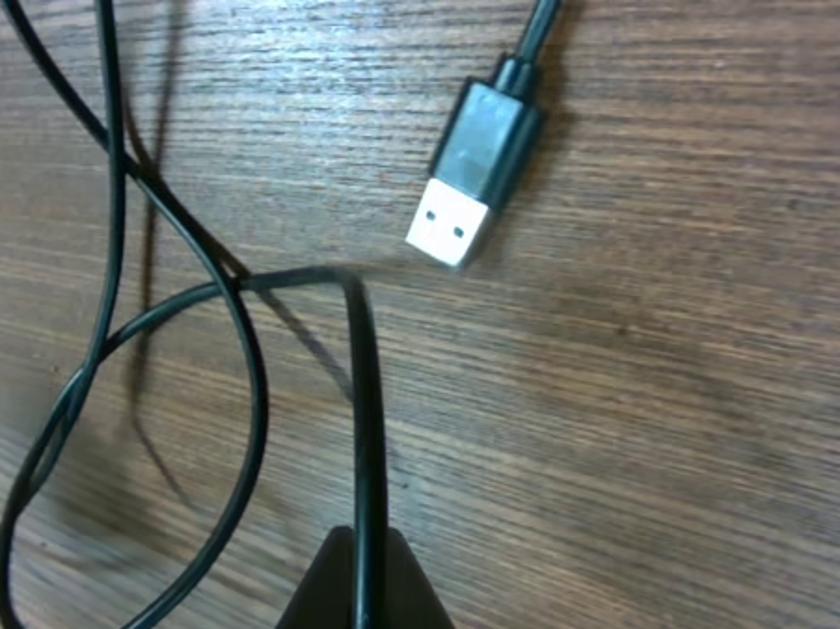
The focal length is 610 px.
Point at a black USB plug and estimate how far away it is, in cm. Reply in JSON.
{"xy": [496, 120], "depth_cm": 9.4}
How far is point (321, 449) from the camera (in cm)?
14.1
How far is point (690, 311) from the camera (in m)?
0.095
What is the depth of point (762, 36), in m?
0.080
